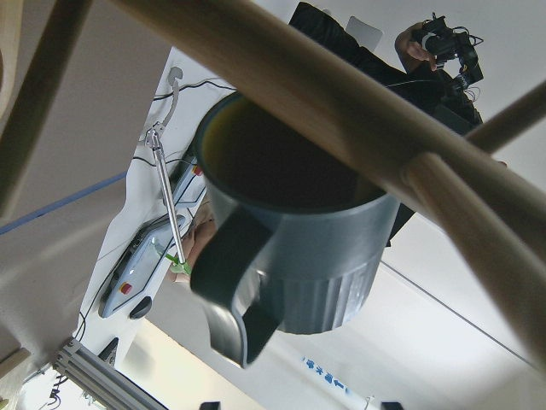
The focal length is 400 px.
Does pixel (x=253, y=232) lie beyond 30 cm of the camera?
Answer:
no
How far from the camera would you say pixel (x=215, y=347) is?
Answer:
about 14.3 cm
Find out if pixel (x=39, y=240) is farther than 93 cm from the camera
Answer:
no
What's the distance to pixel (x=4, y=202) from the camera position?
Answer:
about 11.5 cm
